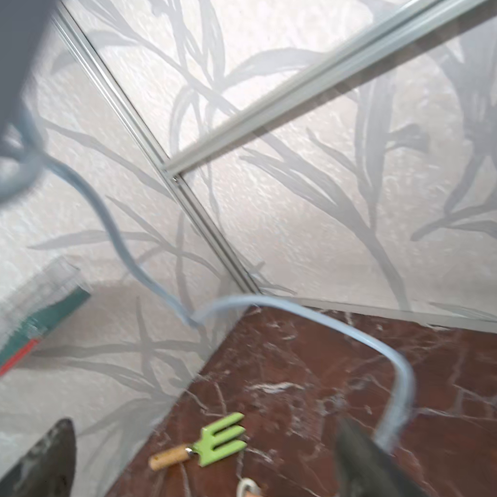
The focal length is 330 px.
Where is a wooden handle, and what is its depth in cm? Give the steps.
Pixel: (172, 456)
Edge pixels: (149, 464), (190, 450)
Size in the image = √((190 - 149)² + (464 - 450)²) = 43 px
Real size ≈ 8.3 cm
Depth = focal length × real size / size in the image = 330 × 8.3 / 43 = 63.7 cm
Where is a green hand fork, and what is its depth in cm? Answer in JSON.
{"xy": [217, 444], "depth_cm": 56.9}
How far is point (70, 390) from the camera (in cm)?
67.6
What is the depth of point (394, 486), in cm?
6.8
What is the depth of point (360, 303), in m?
0.64
